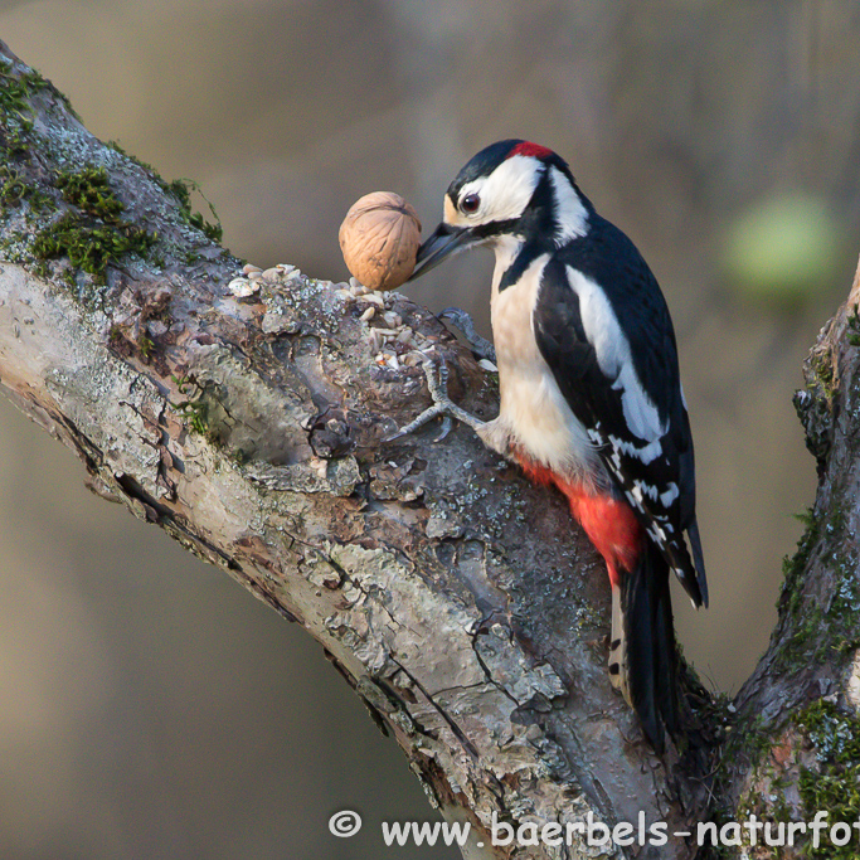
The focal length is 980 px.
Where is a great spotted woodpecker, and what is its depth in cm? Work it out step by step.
Pixel: (587, 393)
Endpoints: (504, 141), (675, 729)
Size in the image = √((675 − 504)² + (729 − 141)²) = 612 px
Physical size ≈ 22.0 cm
Distance from the camera = focal length × physical size / size in the image = 980 × 22.0 / 612 = 35.2 cm
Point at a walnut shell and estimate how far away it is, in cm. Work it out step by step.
Pixel: (380, 239)
Endpoints: (379, 288), (382, 192)
Size in the image = √((382 − 379)² + (288 − 192)²) = 96 px
Physical size ≈ 3.6 cm
Distance from the camera = focal length × physical size / size in the image = 980 × 3.6 / 96 = 36.8 cm
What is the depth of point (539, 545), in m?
0.310
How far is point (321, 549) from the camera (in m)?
0.295
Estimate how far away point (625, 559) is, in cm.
31.5
